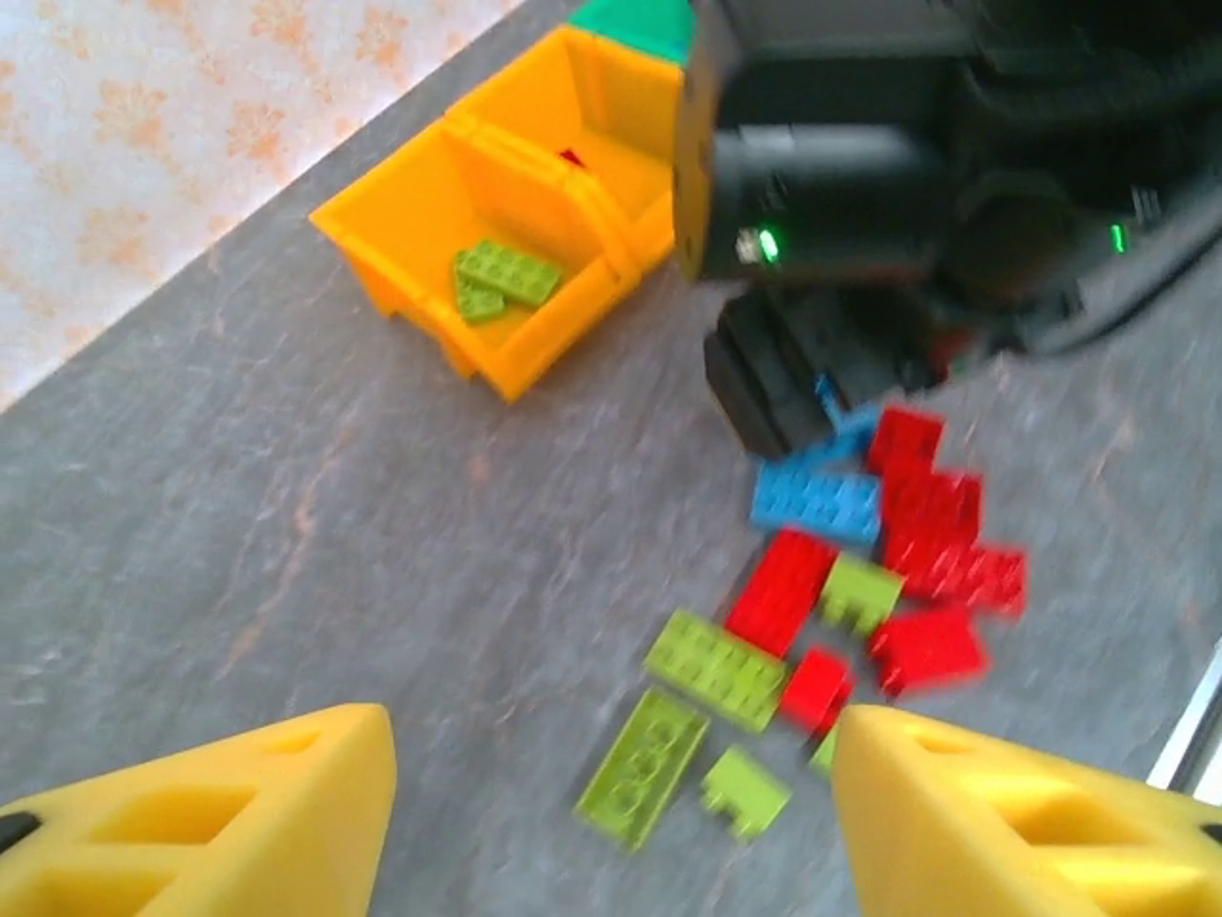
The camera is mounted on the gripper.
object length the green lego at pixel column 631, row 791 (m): 0.066
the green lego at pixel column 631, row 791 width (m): 0.033
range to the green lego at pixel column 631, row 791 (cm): 33.8
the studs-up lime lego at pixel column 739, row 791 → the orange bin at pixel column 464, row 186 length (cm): 43.6
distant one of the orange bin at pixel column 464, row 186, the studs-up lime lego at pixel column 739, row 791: orange bin
